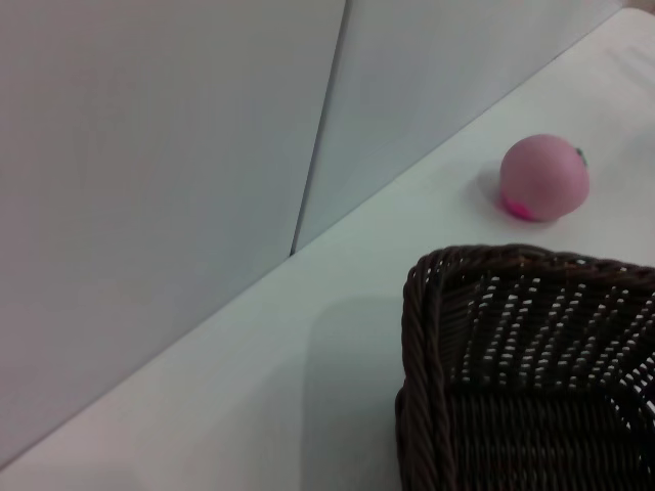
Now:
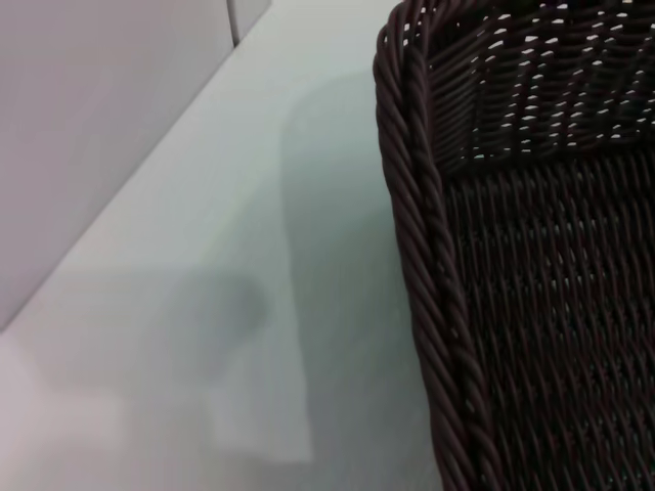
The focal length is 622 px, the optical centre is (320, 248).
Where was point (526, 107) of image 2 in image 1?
[506, 347]
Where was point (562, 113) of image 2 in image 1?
[531, 357]
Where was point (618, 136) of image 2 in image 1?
[574, 386]
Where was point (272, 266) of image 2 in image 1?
[287, 430]
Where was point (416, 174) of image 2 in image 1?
[425, 368]
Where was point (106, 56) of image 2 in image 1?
[214, 243]
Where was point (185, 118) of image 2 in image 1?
[241, 299]
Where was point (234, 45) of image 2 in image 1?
[290, 254]
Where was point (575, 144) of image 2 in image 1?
[540, 385]
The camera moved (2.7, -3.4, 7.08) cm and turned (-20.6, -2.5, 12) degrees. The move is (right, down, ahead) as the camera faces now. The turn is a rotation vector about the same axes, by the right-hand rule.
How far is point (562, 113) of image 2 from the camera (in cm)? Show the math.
Match in image 1: (531, 357)
Lens distortion: small
With the camera's turn undone = (531, 357) rotated by (20.6, 2.5, -12) degrees = (560, 81)
Shift in y = 81 - 113 = -32 px
Pixels from centre = 81 - 248 = -167 px
Depth = (focal length * move down - pixels from centre * move ahead) / shift = (622 * (-3.4) - (-167) * 7.08) / (-32) = (-2114.8 - (-1182.36)) / (-32) = -932.44 / (-32) = 29.1 cm
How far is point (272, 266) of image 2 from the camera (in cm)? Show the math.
Match in image 1: (287, 430)
Lens distortion: small
With the camera's turn undone = (287, 430) rotated by (20.6, 2.5, -12) degrees = (329, 203)
Shift in y = 203 - 266 = -63 px
Pixels from centre = 203 - 248 = -45 px
Depth = (focal length * move down - pixels from centre * move ahead) / shift = (622 * (-3.4) - (-45) * 7.08) / (-63) = (-2114.8 - (-318.6)) / (-63) = -1796.2 / (-63) = 28.5 cm
